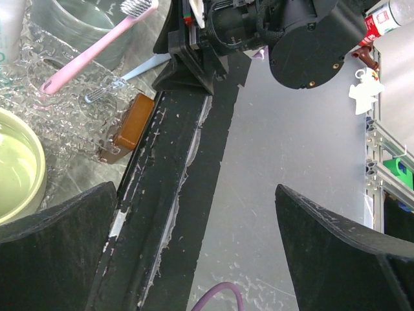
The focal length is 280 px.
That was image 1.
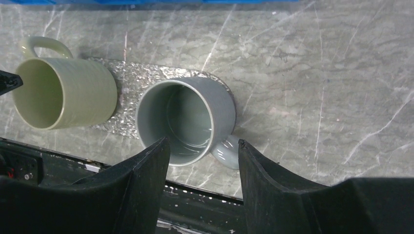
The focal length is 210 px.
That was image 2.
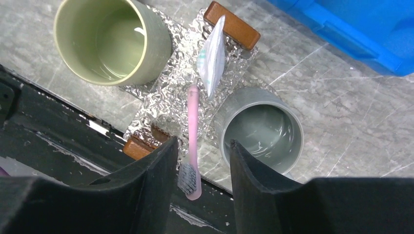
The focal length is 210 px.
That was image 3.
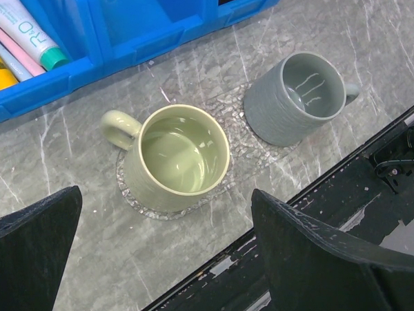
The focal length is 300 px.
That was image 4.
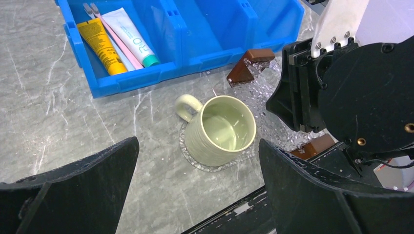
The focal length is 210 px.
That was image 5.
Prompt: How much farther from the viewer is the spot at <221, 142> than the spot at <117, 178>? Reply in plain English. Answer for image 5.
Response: About 28.2cm.

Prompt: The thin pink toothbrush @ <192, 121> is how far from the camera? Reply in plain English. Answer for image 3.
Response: Approximately 20.5cm.

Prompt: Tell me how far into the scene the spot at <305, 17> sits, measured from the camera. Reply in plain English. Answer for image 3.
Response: I'd say 23.3cm.

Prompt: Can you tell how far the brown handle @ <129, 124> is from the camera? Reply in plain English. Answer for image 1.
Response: Estimated at 26.5cm.

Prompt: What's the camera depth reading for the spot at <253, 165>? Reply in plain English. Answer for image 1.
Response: I'd estimate 44.7cm.

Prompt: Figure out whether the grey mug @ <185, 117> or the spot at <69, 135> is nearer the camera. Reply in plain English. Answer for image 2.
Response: The grey mug @ <185, 117>, I think.

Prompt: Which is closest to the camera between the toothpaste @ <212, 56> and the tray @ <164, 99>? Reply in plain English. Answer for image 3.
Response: It's the toothpaste.

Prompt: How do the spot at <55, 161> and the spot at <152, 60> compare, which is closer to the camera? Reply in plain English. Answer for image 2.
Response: Going with the spot at <152, 60>.

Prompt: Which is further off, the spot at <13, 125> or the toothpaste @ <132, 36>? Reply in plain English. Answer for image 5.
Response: It would be the toothpaste @ <132, 36>.

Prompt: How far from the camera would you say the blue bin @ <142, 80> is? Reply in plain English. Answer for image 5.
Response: 35.5cm, roughly.

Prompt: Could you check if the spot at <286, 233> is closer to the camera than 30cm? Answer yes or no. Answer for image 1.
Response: Yes

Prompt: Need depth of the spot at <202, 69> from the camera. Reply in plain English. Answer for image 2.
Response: 29.4cm, roughly.

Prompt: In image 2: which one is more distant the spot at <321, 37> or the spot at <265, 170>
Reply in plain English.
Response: The spot at <321, 37> is further.

